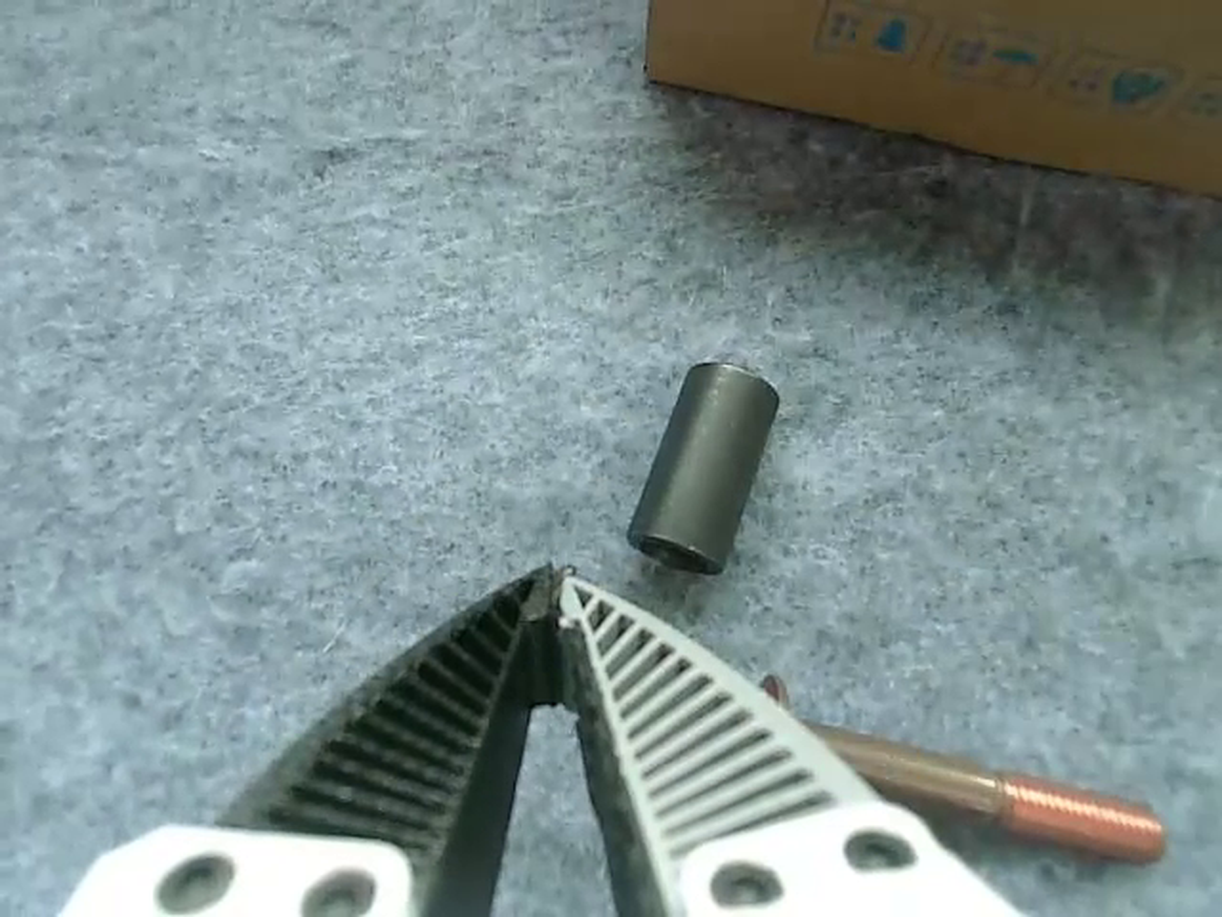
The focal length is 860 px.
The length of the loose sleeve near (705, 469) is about 3.6 cm.
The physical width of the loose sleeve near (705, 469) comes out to 1.7 cm.
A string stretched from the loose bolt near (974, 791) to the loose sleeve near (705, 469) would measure 6.6 cm.
